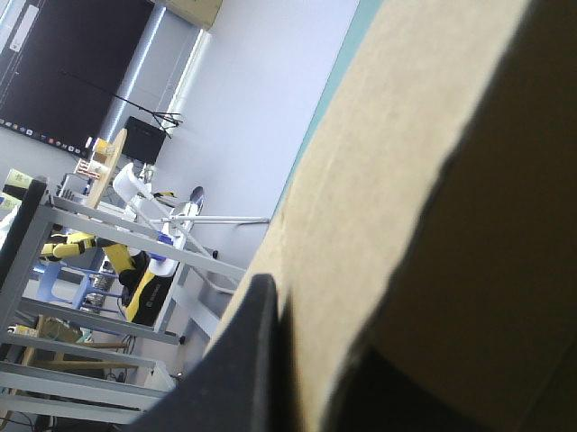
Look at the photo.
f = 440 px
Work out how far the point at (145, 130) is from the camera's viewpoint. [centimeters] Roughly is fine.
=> Estimated at 480cm.
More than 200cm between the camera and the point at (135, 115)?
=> Yes
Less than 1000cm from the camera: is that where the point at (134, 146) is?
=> Yes
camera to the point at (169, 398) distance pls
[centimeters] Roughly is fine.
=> Estimated at 7cm.
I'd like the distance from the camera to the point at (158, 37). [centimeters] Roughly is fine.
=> Roughly 482cm from the viewpoint.
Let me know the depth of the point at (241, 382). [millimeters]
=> Somewhere near 71mm.
